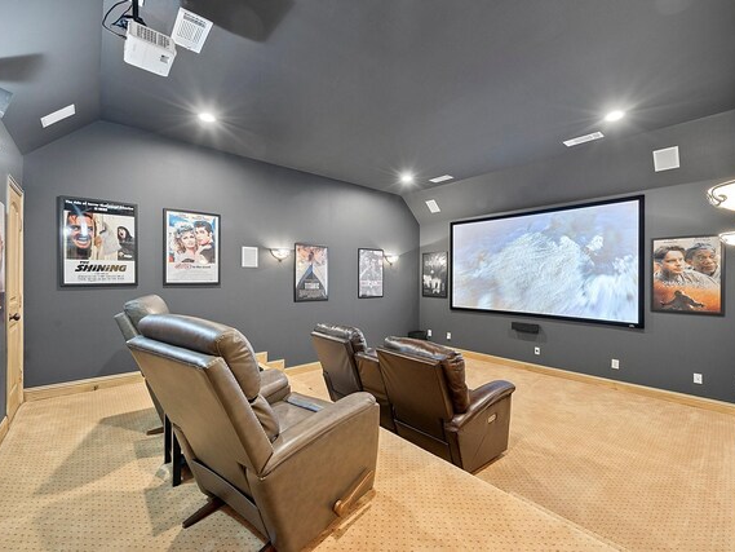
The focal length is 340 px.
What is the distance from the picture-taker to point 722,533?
191cm

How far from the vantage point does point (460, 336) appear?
20.7 feet

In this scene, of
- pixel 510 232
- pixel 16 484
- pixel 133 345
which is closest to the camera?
pixel 133 345

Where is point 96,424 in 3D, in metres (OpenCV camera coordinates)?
(-2.23, 1.22, 2.89)

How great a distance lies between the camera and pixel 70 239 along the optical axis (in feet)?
11.8

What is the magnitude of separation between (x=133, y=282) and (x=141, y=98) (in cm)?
192

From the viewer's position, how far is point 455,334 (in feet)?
21.0

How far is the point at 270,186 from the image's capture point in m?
5.02

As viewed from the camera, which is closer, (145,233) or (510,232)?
(145,233)

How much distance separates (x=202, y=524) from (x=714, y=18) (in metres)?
4.05

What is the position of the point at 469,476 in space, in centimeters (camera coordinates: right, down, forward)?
(62, 121, 204)

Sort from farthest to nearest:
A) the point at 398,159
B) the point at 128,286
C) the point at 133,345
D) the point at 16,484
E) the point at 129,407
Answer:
the point at 398,159 > the point at 128,286 > the point at 129,407 > the point at 16,484 > the point at 133,345

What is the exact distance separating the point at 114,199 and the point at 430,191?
463 cm

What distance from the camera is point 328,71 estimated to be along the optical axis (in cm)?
267

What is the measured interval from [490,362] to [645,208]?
315cm

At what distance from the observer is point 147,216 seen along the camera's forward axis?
404 cm

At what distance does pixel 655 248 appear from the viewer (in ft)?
13.2

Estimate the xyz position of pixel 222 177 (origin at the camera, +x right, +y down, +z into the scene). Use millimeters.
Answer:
(-1906, -1304, 4592)

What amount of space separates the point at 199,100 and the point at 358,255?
3406 mm

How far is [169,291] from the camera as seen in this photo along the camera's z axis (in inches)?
164

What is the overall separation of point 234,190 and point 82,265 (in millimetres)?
1877

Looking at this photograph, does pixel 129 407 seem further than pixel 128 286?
No
